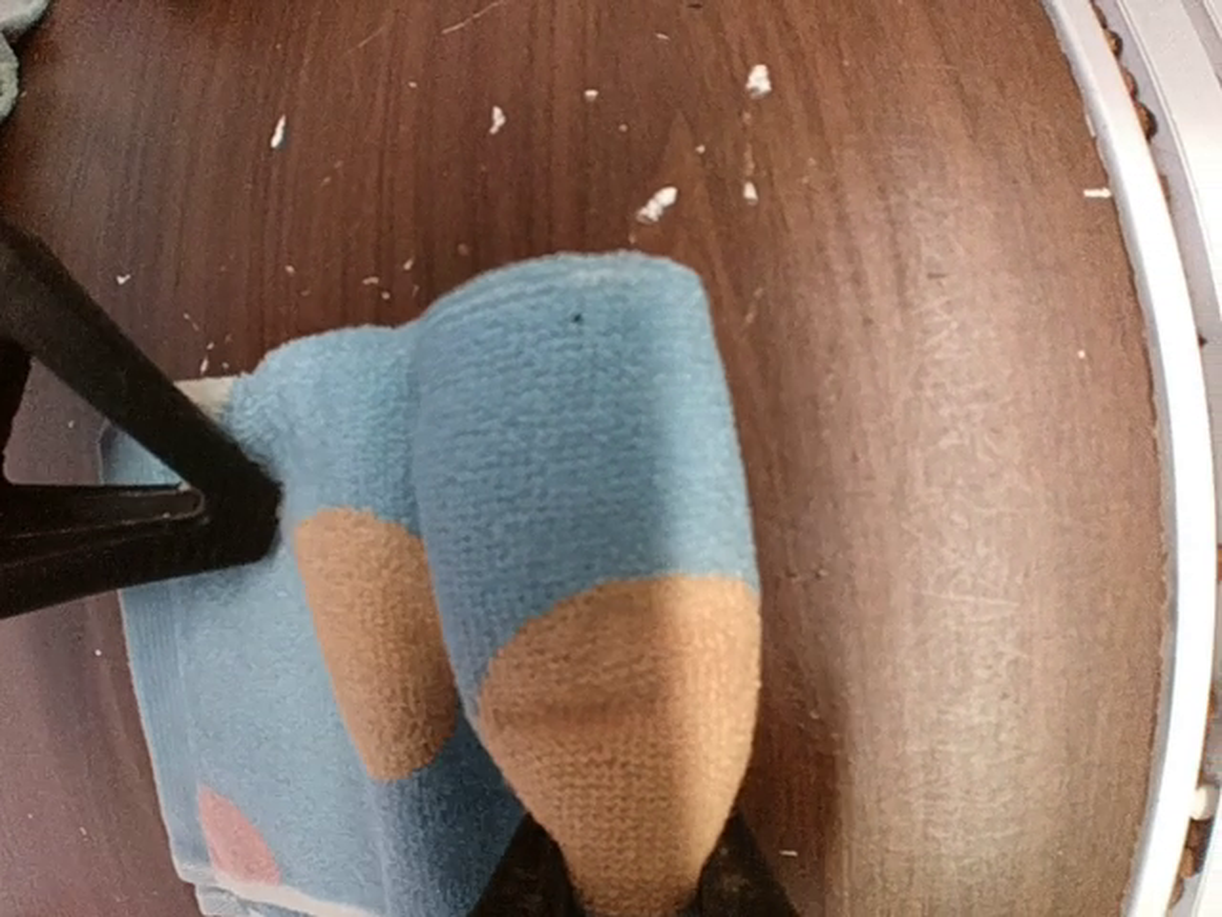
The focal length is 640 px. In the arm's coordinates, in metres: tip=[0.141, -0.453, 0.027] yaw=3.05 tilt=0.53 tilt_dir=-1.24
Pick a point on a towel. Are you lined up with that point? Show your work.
Towel: pixel (499, 610)
Going straight down, the gripper lands at: (634, 811)
Gap right in the picture ≈ -0.010 m
Gap up in the picture ≈ 0.036 m
Picture right, in the arm's axes = (cos(yaw), sin(yaw)) = (cos(3.05), sin(3.05)) = (-0.996, 0.091)
Picture up, in the arm's axes = (-sin(yaw), cos(yaw)) = (-0.091, -0.996)
Move = gap right * picture right + gap up * picture up = -0.010 * (-0.996, 0.091) + 0.036 * (-0.091, -0.996) = (0.007, -0.037) m
Target = tip + move = (0.141, -0.453) + (0.007, -0.037) = (0.148, -0.490) m
Length of the move = sqrt(0.007^2 + (-0.037)^2) = 0.038 m
Lined up (within 0.02 m)? 0.038 >= 0.02, so no
